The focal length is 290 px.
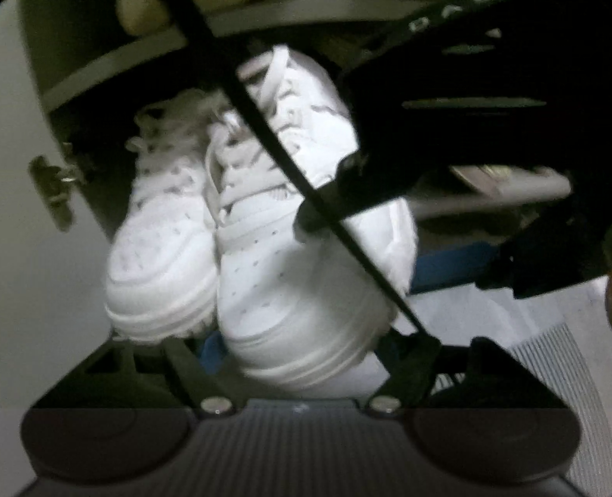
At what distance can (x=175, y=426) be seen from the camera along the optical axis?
0.158 feet

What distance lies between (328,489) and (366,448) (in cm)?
1.2

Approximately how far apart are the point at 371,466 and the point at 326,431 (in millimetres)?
13

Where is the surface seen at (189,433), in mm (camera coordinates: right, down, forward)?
(-24, 39, 47)

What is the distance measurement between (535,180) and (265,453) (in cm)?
45.1

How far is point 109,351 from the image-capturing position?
0.239ft

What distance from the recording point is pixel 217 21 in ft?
0.581

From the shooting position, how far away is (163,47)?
184 mm

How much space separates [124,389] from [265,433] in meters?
0.039

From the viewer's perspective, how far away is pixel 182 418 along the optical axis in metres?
0.051

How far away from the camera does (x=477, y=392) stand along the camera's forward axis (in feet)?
0.182

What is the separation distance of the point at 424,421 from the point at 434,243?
431 millimetres

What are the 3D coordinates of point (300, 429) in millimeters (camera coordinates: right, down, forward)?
(-1, 37, 50)

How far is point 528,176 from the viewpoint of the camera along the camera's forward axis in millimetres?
308

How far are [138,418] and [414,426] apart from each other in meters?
0.060

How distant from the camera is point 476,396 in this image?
54 mm

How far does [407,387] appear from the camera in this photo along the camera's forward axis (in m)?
0.065

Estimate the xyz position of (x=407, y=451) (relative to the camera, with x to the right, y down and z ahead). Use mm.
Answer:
(19, 38, 42)
